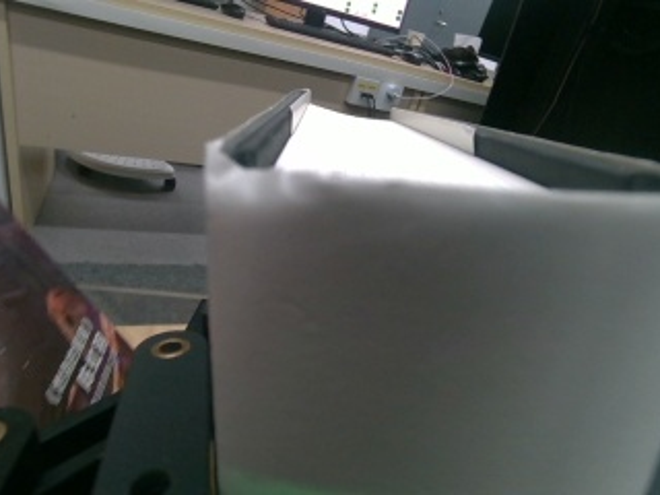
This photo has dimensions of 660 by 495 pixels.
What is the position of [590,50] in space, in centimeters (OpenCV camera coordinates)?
(68.2, -51.6, 118.7)

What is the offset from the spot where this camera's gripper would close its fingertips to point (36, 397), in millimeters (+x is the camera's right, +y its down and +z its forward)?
(-96, 38, 19)

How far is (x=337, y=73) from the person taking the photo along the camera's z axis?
131.9 centimetres

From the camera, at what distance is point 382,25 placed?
165.2 cm

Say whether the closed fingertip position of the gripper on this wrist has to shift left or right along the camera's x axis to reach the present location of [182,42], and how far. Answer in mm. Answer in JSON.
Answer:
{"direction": "left", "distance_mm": 388}

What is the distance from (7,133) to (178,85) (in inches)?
17.60

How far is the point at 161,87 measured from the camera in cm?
118.3

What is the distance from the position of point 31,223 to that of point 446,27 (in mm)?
1784

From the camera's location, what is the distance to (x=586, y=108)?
127.9 centimetres

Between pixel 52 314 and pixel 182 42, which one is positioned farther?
pixel 182 42

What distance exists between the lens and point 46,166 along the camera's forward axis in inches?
59.70

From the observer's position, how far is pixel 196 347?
0.082 metres

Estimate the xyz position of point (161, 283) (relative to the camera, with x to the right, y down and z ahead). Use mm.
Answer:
(-498, 107, 1304)

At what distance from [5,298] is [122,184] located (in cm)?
178.8

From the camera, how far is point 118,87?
3.768ft

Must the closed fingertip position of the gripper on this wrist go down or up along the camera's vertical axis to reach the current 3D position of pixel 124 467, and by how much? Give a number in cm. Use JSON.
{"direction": "down", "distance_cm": 2.0}

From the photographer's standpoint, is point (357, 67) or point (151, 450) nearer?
point (151, 450)

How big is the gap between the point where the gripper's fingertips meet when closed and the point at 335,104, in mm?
1334

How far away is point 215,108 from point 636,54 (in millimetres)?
1135

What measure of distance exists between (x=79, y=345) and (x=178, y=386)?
11.3 centimetres

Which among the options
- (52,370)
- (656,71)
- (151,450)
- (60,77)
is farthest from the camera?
(656,71)

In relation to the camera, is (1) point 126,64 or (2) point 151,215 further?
(2) point 151,215

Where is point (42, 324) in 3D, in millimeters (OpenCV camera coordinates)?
(-97, 26, 146)

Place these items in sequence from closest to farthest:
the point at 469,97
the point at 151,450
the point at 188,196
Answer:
the point at 151,450 → the point at 469,97 → the point at 188,196

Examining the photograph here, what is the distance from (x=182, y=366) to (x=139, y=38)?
124.6cm

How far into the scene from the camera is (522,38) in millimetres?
1195

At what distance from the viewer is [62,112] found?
114.0cm
